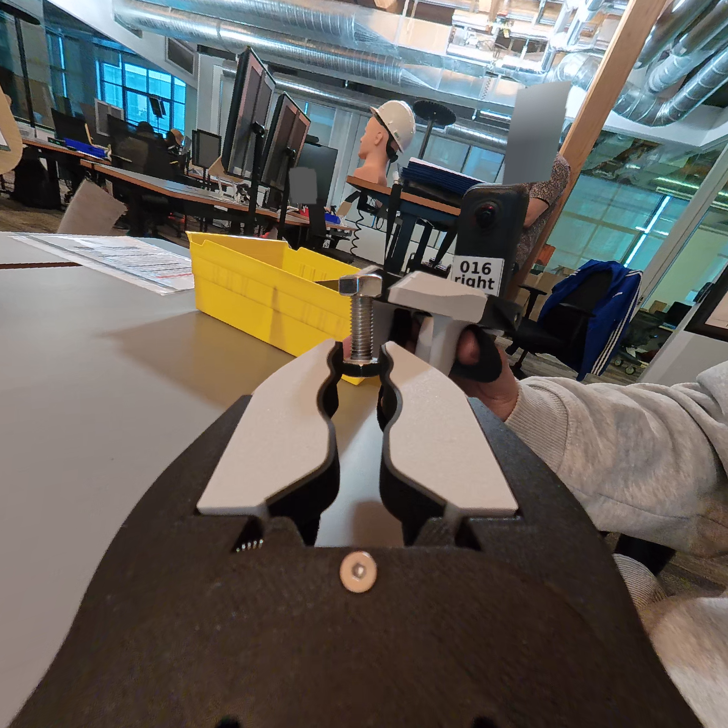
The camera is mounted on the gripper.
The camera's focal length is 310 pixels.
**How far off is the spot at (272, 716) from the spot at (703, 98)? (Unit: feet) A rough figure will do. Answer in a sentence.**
A string stretched from the spot at (703, 98) to the spot at (272, 716) would measure 14 ft.

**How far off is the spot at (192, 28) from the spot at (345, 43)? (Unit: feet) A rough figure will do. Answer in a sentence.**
A string stretched from the spot at (345, 43) to the spot at (192, 28) would measure 9 ft.

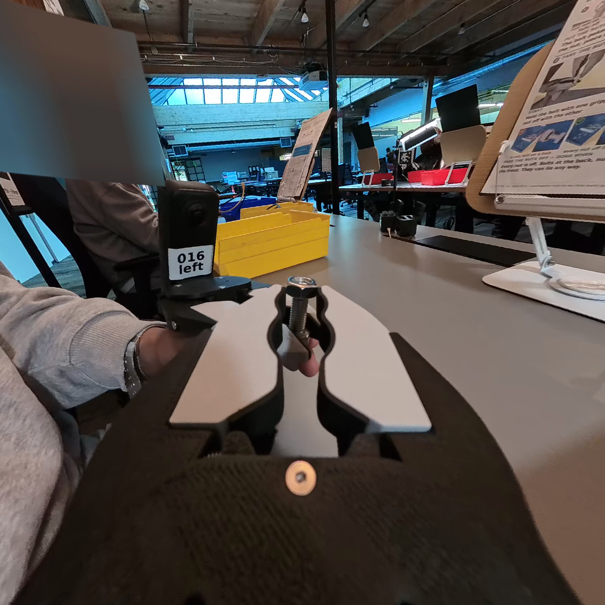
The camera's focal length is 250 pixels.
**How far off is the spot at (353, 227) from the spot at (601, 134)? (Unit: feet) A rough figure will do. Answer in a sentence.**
A string stretched from the spot at (601, 134) to the spot at (353, 227) would measure 2 ft.

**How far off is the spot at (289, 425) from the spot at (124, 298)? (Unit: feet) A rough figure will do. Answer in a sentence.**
A string stretched from the spot at (124, 298) to the spot at (289, 425) would measure 4 ft.

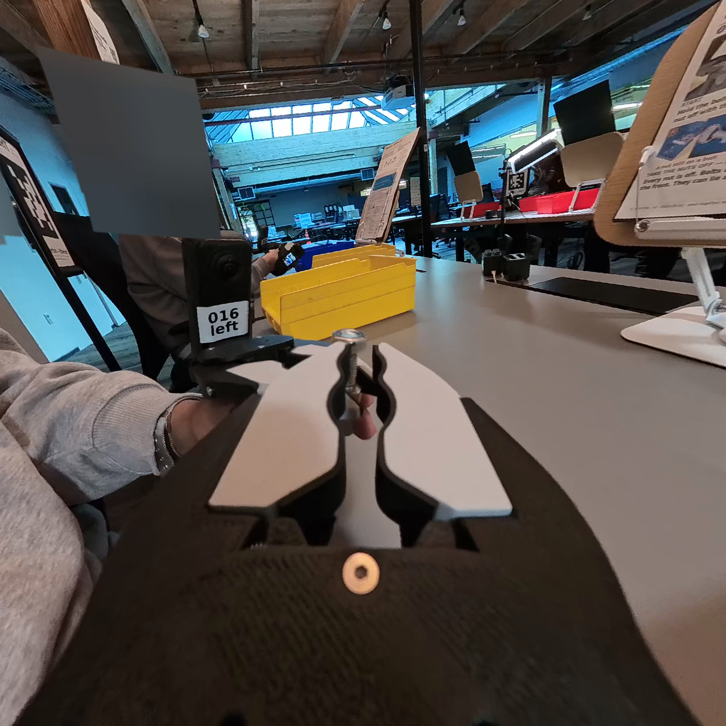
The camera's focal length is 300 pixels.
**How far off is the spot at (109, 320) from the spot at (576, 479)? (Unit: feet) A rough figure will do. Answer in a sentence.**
A string stretched from the spot at (576, 479) to the spot at (109, 320) would measure 18 ft.

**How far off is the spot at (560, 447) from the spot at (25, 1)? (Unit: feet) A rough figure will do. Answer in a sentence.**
A string stretched from the spot at (25, 1) to the spot at (560, 447) would measure 19 ft.

